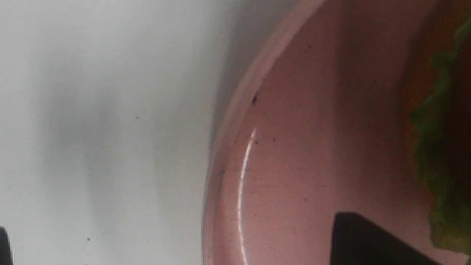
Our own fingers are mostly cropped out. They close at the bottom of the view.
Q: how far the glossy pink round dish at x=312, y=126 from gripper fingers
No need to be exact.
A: 8 cm
